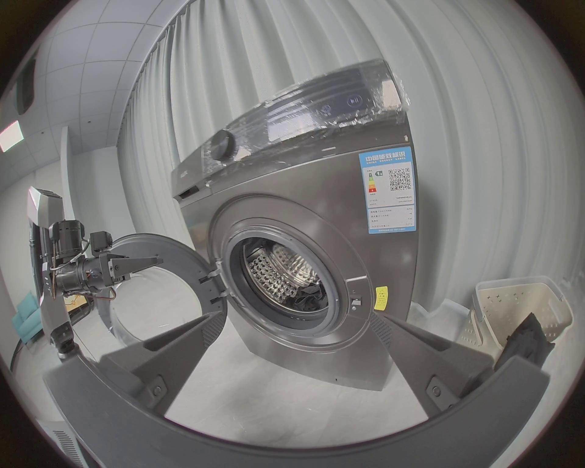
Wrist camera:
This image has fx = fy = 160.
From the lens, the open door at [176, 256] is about 375 mm away.
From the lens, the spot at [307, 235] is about 276 mm away.
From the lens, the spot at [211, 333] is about 80 mm away.
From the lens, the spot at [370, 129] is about 162 mm away.
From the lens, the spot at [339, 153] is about 193 mm away.
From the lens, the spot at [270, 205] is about 285 mm away.
